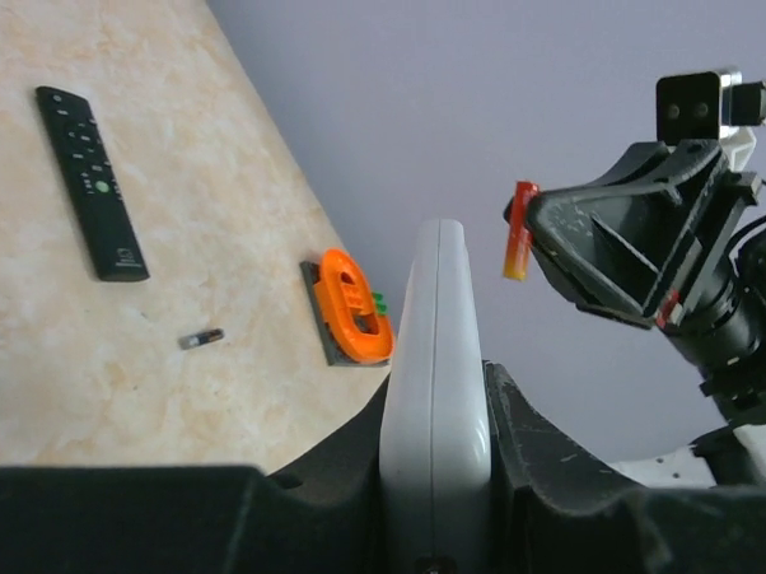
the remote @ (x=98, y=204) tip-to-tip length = 15.7 cm
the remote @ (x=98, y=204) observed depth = 39.8 cm
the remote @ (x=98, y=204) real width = 3.6 cm
